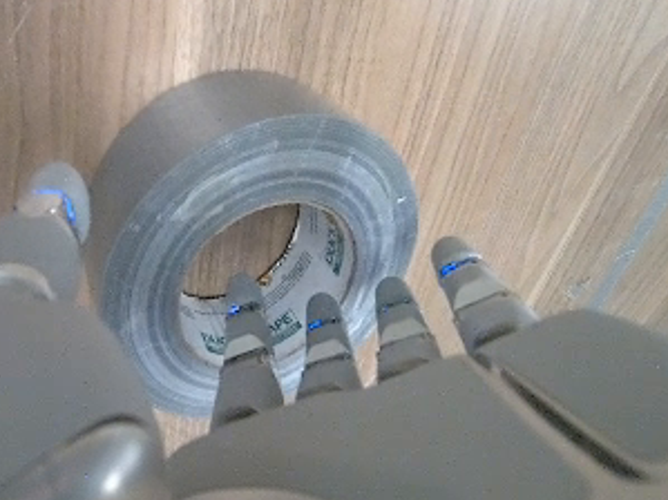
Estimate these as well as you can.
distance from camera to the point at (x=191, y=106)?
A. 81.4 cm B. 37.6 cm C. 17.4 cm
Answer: C
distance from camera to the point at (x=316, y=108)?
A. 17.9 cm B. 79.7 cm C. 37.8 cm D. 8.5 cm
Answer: A
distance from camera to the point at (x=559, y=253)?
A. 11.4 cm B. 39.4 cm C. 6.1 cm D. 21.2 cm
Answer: B
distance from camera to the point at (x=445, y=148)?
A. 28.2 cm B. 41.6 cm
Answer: A
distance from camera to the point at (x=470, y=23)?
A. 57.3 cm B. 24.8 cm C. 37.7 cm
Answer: B
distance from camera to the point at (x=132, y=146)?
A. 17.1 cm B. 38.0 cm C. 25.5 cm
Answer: A
